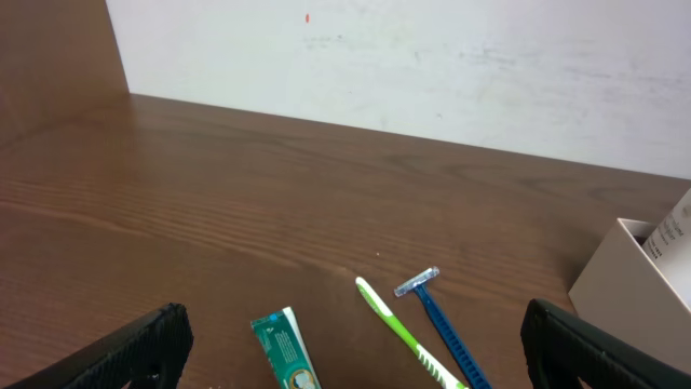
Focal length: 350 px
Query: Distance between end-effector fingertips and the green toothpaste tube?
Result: 18.9 cm
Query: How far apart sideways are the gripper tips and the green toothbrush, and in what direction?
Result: right: 6.5 cm
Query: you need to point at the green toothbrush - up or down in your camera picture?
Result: down
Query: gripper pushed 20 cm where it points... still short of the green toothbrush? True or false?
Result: false
